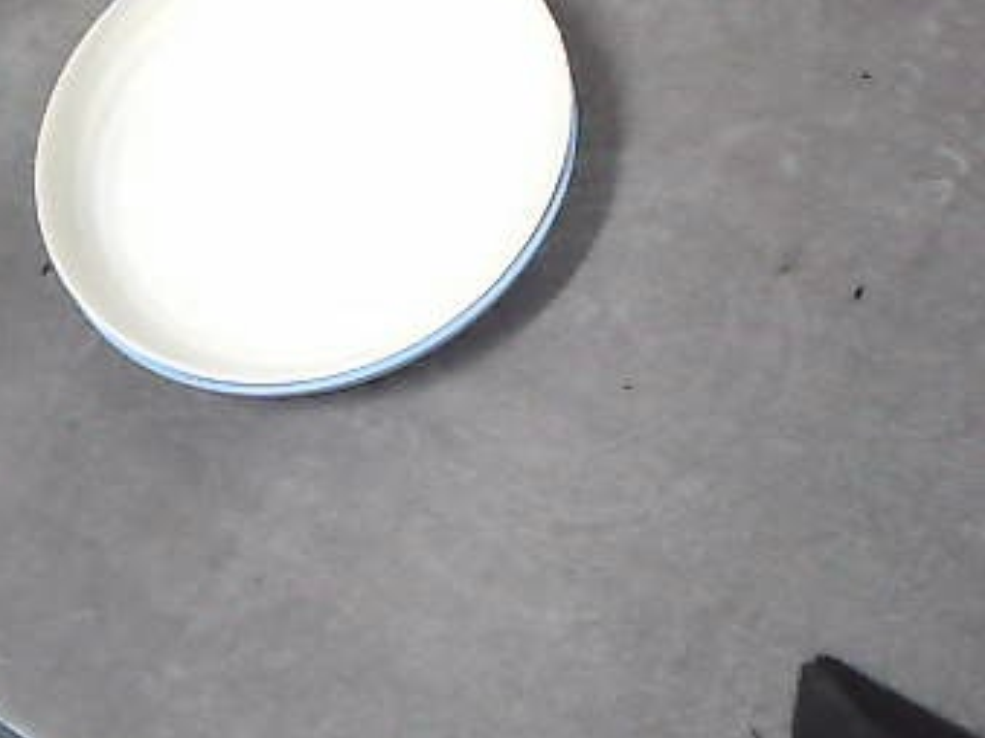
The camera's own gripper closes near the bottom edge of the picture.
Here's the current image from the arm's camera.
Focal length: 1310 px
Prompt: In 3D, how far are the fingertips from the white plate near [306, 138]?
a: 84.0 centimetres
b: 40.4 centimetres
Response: b

